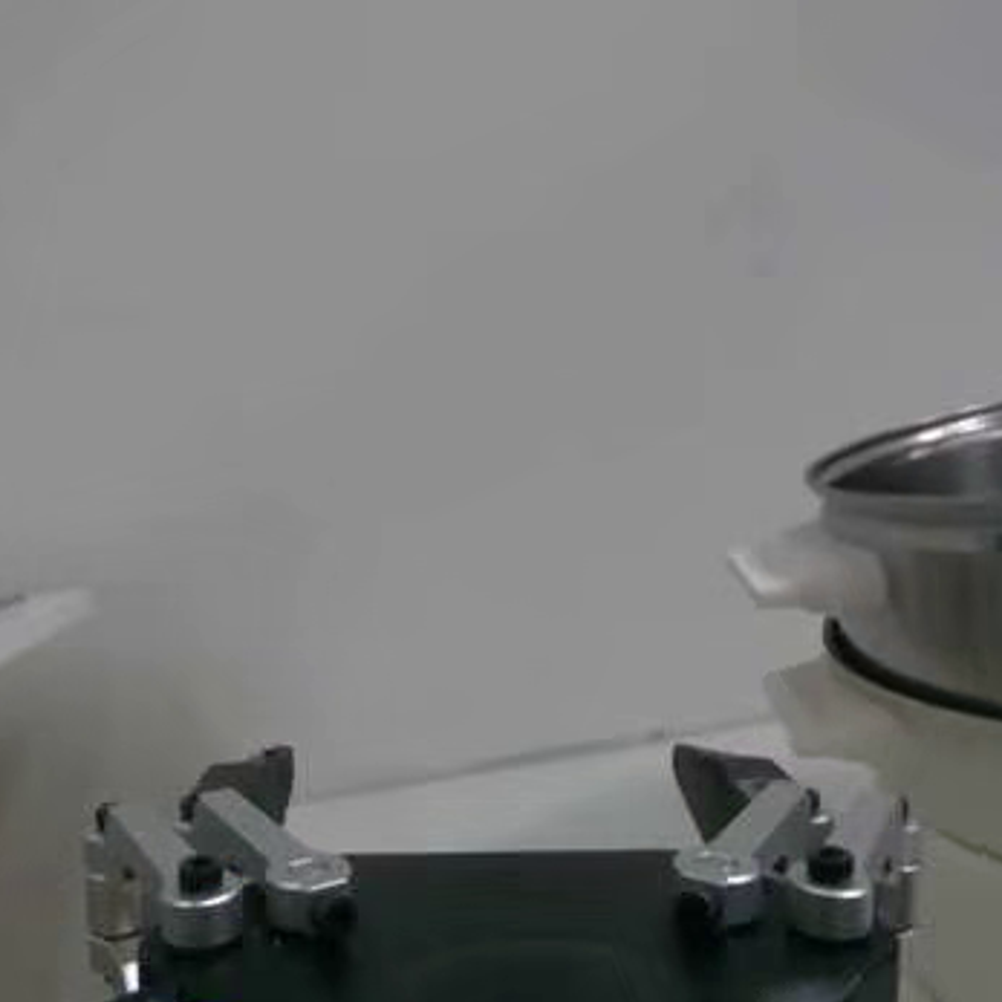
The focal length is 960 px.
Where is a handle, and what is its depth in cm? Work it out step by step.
Location: (804, 570)
Edges: (732, 568), (879, 568)
Apparent size = 879 - 732 = 147 px
True size ≈ 5.7 cm
Depth = focal length * true size / apparent size = 960 * 5.7 / 147 = 37.2 cm
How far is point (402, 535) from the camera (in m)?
0.73
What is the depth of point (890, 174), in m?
0.64
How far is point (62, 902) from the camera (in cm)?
82.2
